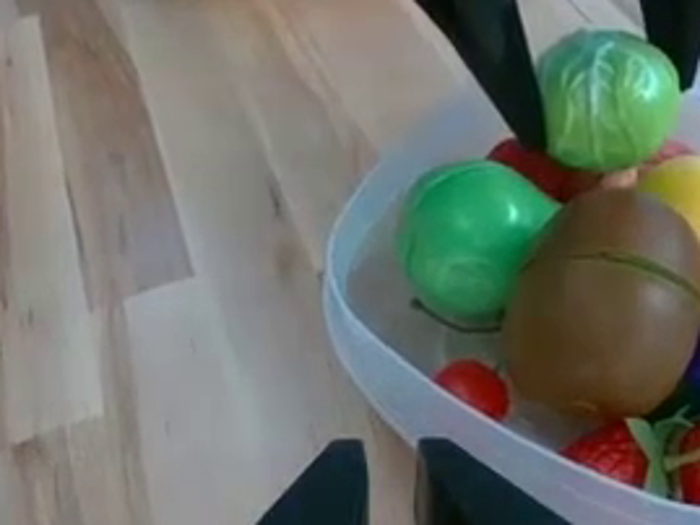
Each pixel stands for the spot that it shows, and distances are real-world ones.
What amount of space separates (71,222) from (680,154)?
0.799 feet

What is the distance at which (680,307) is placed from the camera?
22.1cm

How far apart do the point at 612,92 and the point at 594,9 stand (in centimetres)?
17.3

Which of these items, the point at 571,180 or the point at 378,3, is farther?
the point at 378,3

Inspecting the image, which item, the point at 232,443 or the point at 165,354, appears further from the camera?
the point at 165,354

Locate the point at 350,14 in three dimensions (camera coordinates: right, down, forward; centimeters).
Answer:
(-0.1, -12.4, 43.9)

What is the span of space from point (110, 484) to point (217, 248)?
0.349 feet

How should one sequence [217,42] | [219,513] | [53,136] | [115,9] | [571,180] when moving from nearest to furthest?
[219,513], [571,180], [53,136], [217,42], [115,9]

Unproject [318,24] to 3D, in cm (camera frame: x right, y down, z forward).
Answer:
(-1.6, -11.8, 43.5)

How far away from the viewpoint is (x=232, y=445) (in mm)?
280

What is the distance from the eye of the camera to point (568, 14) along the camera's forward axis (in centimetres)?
41.5

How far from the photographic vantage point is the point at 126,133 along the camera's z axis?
1.305 ft

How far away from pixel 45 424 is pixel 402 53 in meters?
0.235

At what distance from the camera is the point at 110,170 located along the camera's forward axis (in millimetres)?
382

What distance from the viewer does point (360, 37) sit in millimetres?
424

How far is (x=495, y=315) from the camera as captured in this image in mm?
269

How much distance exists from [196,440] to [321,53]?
8.44 inches

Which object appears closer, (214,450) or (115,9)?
(214,450)

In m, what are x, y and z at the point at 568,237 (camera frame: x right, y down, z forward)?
(0.058, -0.006, 0.229)

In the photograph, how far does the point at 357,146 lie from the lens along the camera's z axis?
371 millimetres

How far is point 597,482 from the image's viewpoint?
220 mm

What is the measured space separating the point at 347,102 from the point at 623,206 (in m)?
0.186

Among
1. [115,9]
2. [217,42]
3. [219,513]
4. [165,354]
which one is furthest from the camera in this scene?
[115,9]
